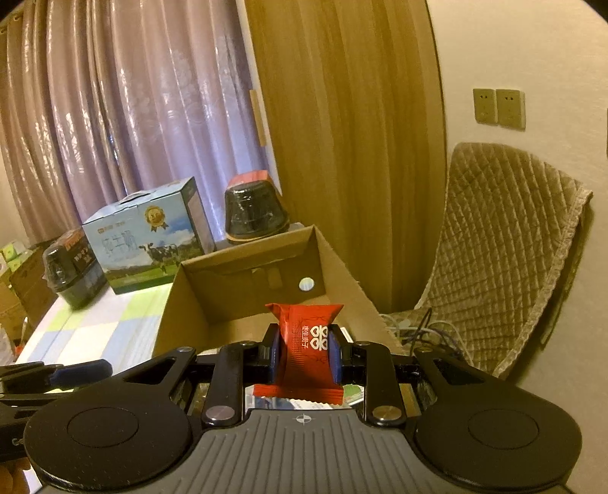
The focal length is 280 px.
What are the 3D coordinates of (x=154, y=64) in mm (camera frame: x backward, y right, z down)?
(-1073, -779, -1046)

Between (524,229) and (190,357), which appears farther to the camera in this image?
(524,229)

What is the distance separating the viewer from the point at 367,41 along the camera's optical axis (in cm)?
54.8

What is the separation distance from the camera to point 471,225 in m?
0.613

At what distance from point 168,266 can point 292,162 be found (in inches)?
15.25

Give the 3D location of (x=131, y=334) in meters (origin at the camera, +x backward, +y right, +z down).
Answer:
(-0.469, -0.334, 0.138)

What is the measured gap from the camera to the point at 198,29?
1.016 meters

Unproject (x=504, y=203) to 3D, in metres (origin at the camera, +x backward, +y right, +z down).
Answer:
(-0.484, 0.427, -0.126)

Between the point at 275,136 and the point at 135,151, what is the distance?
1076 mm

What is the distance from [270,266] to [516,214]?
1.626 feet

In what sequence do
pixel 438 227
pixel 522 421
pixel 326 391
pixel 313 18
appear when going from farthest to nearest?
pixel 438 227
pixel 313 18
pixel 326 391
pixel 522 421

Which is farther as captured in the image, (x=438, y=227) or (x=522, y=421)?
(x=438, y=227)

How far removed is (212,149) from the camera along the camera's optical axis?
1348 millimetres

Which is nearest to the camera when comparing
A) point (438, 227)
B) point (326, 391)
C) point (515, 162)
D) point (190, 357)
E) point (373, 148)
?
point (190, 357)

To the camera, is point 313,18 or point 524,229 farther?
point 313,18

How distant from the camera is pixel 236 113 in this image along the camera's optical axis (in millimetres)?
1257

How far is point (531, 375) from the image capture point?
51.0 cm

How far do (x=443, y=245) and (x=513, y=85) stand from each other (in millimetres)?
483

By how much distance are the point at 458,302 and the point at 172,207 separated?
743 millimetres

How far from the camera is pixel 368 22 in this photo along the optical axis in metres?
0.518

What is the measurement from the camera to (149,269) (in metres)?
0.582

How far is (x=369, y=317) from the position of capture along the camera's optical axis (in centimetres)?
25.5

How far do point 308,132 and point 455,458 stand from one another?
710 mm
